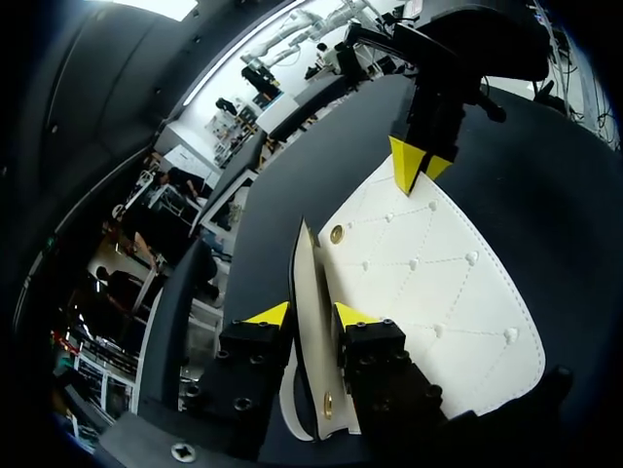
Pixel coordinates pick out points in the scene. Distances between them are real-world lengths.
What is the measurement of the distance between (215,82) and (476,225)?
20.868 feet

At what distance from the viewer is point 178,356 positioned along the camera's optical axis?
0.589 metres

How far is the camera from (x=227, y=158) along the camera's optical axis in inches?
213.04

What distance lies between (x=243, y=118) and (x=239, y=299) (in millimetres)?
5740

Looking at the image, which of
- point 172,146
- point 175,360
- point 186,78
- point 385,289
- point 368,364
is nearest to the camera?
point 368,364

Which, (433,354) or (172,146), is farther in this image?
(172,146)

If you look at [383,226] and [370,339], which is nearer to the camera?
[370,339]

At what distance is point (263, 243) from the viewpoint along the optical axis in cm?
43.6

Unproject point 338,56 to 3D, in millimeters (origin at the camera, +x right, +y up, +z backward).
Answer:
(533, 3466, -2928)

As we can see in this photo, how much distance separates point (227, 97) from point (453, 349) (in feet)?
20.601

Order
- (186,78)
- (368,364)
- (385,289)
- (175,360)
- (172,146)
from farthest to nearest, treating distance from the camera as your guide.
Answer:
1. (172,146)
2. (186,78)
3. (175,360)
4. (385,289)
5. (368,364)

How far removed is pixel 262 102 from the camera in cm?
454.7

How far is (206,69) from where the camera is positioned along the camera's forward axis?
12.186 ft

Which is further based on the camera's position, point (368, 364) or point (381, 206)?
point (381, 206)

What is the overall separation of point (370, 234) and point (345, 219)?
48 mm

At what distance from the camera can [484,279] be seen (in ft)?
0.264

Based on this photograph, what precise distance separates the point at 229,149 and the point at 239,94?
1688 mm

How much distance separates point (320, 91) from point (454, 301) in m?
1.566

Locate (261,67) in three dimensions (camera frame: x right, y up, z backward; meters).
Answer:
(-0.404, 1.335, -1.244)

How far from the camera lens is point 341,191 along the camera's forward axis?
34.3 centimetres

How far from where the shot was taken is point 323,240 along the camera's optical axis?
8.77 inches

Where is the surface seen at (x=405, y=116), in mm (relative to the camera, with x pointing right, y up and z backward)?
(70, 86, -124)

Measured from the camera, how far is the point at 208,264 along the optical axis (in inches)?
42.39
